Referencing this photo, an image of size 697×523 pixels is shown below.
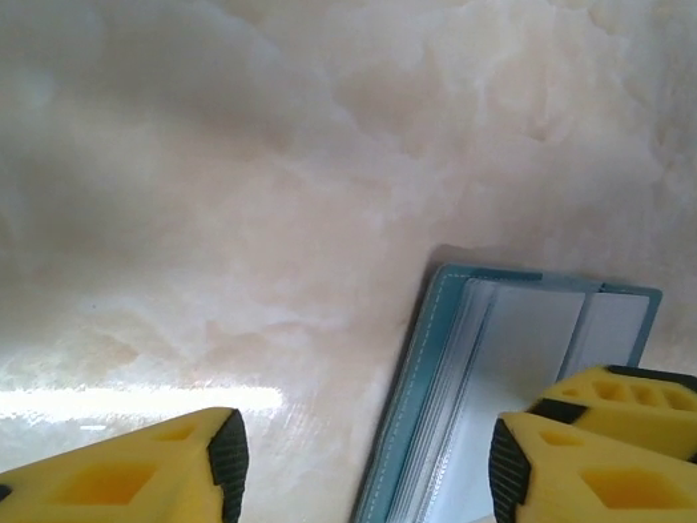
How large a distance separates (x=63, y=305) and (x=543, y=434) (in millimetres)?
94

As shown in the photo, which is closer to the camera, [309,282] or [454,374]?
[309,282]

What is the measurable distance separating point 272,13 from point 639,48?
153mm

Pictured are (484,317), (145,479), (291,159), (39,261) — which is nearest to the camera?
(145,479)

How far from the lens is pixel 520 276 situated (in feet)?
0.612

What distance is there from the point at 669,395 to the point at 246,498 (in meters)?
0.144

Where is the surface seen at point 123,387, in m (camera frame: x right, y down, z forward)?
(-0.051, 0.029, 0.121)

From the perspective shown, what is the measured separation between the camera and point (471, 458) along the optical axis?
18.8 cm

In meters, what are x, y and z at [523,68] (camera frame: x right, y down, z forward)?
(0.055, -0.061, 0.161)

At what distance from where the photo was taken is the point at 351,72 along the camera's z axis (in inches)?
5.02

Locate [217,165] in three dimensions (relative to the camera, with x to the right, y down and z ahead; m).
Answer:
(-0.029, -0.021, 0.116)

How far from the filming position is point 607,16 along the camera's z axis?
17.5 centimetres

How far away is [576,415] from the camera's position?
0.169m

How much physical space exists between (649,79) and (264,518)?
0.702ft

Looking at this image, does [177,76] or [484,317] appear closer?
[177,76]

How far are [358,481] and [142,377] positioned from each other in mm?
89

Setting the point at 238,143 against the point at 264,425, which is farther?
the point at 264,425

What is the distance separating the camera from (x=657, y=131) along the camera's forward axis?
0.219m

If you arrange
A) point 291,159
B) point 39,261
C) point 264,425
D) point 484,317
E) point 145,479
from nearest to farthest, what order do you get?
point 145,479 → point 39,261 → point 291,159 → point 264,425 → point 484,317

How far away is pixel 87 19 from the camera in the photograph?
0.094 meters

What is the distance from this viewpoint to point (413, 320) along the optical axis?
0.168 meters

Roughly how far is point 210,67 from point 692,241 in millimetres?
273

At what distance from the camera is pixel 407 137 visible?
5.66 inches
